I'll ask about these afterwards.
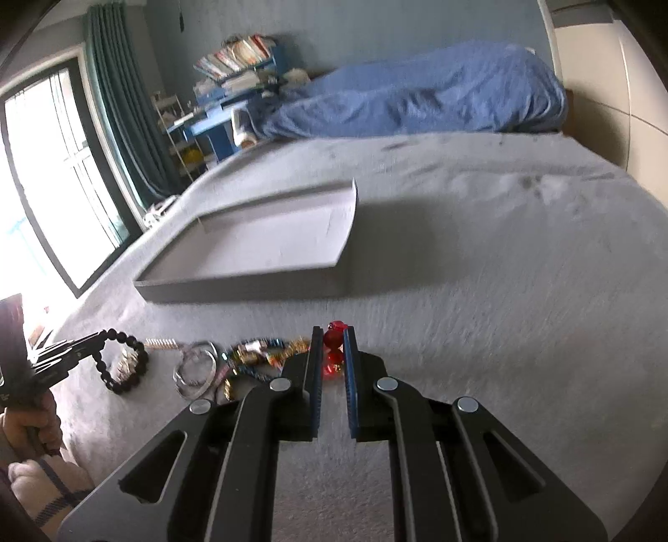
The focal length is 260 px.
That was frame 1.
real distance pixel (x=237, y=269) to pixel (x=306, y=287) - 5 inches
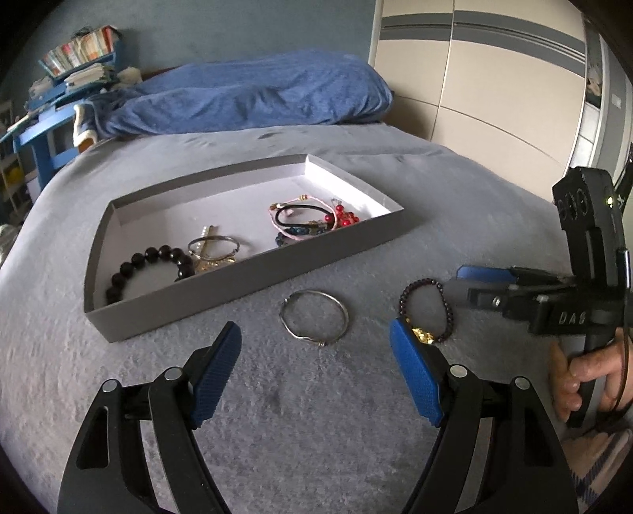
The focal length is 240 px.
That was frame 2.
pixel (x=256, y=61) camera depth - 34 inches
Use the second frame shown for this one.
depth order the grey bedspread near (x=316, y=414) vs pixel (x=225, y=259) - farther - Pixel (x=225, y=259)
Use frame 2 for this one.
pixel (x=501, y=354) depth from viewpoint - 6 inches
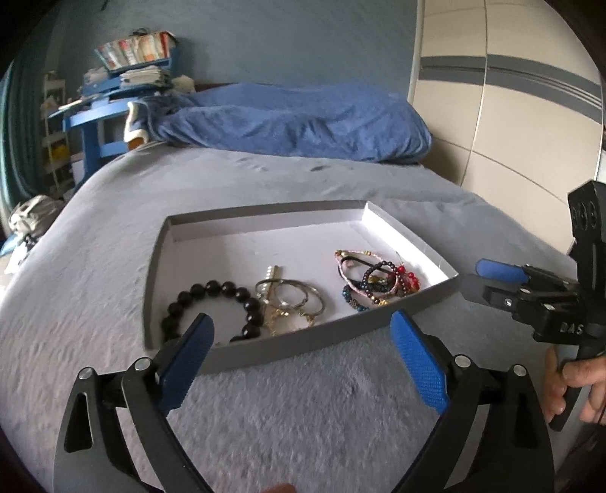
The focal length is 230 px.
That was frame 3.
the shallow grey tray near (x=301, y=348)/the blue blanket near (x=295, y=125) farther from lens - The blue blanket
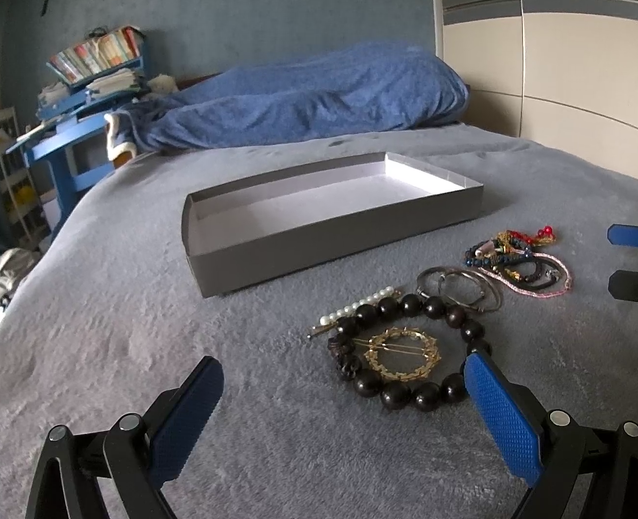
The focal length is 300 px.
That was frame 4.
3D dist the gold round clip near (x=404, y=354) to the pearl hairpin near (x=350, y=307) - 2 inches
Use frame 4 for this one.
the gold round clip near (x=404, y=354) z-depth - 6 inches
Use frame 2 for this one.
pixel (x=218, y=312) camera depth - 6 inches
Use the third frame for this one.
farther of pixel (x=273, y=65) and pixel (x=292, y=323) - Pixel (x=273, y=65)
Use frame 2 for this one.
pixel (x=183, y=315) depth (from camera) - 6 inches
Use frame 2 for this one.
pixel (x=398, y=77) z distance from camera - 54 inches
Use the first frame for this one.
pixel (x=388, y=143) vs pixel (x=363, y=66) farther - Pixel (x=363, y=66)
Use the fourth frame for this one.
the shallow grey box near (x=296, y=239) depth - 8 inches
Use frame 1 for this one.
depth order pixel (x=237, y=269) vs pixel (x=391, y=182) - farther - Pixel (x=391, y=182)
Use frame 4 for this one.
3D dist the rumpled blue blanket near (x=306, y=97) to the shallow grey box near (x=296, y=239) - 37 inches
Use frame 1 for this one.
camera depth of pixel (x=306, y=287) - 9 inches
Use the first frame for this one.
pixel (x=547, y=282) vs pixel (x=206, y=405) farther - Pixel (x=547, y=282)
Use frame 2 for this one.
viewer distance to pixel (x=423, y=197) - 14 inches
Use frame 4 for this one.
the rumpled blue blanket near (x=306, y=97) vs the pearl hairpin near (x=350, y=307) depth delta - 31 inches
